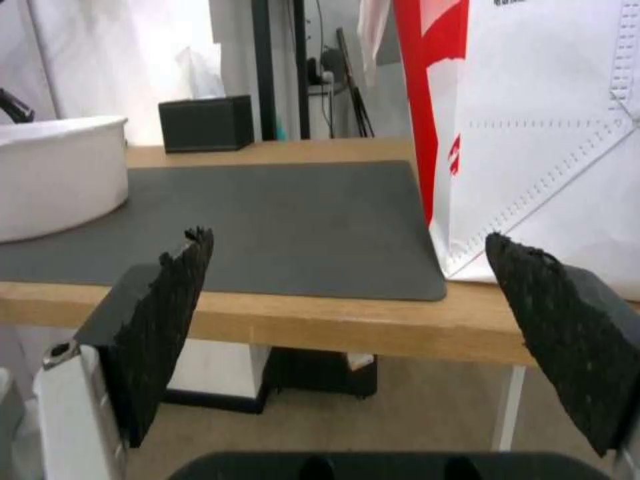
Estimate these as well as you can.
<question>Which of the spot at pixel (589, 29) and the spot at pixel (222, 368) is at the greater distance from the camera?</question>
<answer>The spot at pixel (222, 368)</answer>
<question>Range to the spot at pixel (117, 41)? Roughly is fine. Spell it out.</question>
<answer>Nine hundred sixteen millimetres</answer>
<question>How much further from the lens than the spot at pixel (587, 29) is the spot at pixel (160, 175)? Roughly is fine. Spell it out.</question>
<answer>Four hundred fifty-seven millimetres</answer>
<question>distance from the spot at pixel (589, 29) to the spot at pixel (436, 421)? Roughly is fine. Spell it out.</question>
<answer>One thousand one hundred fifty-six millimetres</answer>
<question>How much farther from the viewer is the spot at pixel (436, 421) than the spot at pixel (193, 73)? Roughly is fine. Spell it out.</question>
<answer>Three hundred twenty-seven millimetres</answer>
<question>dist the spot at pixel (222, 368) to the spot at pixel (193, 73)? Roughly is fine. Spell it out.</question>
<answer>Seven hundred ninety-one millimetres</answer>
